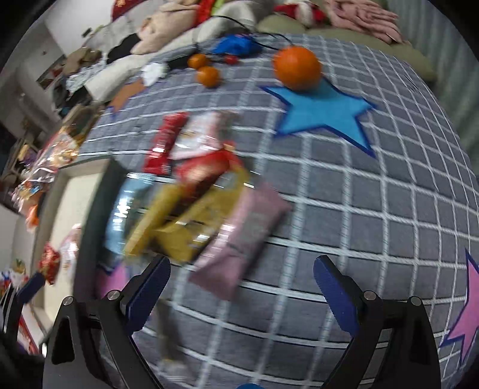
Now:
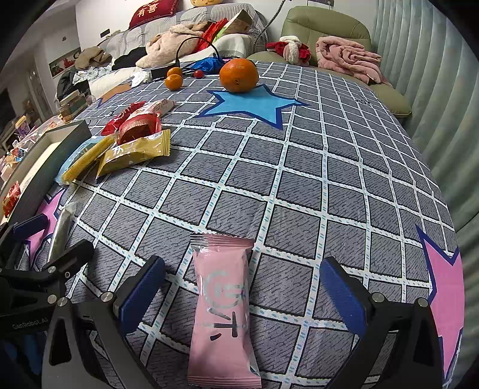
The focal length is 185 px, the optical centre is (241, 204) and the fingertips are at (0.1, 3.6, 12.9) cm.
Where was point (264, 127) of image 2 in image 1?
[359, 156]
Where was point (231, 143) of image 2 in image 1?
[335, 185]
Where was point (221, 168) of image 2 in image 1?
[338, 227]
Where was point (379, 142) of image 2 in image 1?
[442, 155]
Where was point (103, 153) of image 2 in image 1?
[175, 214]
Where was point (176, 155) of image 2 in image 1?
[283, 211]
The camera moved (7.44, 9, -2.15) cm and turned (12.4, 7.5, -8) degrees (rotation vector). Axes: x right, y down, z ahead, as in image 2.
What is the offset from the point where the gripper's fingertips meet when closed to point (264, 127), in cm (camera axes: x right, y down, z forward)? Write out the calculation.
In image 1: (359, 156)
Lens distortion: large, but it has little effect on this depth
Without the rotation = (359, 156) rotated by (-12.4, -7.5, 8) degrees = (328, 212)
Shift in y = 212 - 127 = 85 px
Pixels from centre = 212 - 204 = 8 px
Depth = (focal length · move down - pixels from centre · move ahead) / shift = (185 · 9 - 8 · (-2.15)) / 85 = (1665 - (-17.2)) / 85 = 1682.2 / 85 = 19.8 cm
Right of the camera ≈ 2.6 cm
Down from the camera ≈ -8.8 cm
Offset = (right, down, depth) - fingertips = (2.6, -8.8, 19.8) - (0.1, 3.6, 12.9) = (2.5, -12.4, 6.9) cm
Between the fingers? no
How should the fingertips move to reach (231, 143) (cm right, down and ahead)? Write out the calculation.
In image 1: (335, 185)
Lens distortion: large, but it has little effect on this depth
Without the rotation = (335, 185) rotated by (-12.4, -7.5, 8) degrees = (306, 236)
Shift in y = 236 - 143 = 93 px
Pixels from centre = 236 - 204 = 32 px
Depth = (focal length · move down - pixels from centre · move ahead) / shift = (185 · 9 - 32 · (-2.15)) / 93 = (1665 - (-68.8)) / 93 = 1733.8 / 93 = 18.6 cm
Right of the camera ≈ -1.1 cm
Down from the camera ≈ -6.4 cm
Offset = (right, down, depth) - fingertips = (-1.1, -6.4, 18.6) - (0.1, 3.6, 12.9) = (-1.2, -10.0, 5.7) cm
Between the fingers? no
